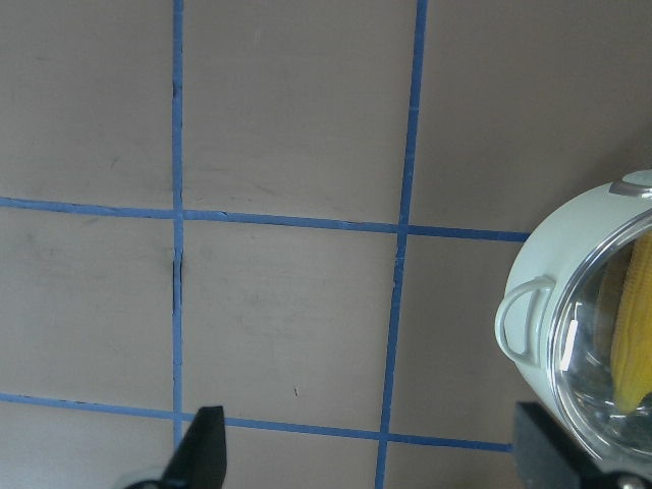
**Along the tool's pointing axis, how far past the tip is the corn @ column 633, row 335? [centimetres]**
Approx. 25.3 centimetres.

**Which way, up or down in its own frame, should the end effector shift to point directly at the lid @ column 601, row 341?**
Down.

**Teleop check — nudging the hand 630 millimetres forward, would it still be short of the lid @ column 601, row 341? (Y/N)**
N.

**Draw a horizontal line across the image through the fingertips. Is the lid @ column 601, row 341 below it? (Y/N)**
N.

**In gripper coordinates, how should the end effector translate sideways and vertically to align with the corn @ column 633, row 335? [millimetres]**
Right 258 millimetres, down 49 millimetres.

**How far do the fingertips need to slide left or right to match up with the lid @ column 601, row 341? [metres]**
Right 0.242 metres.

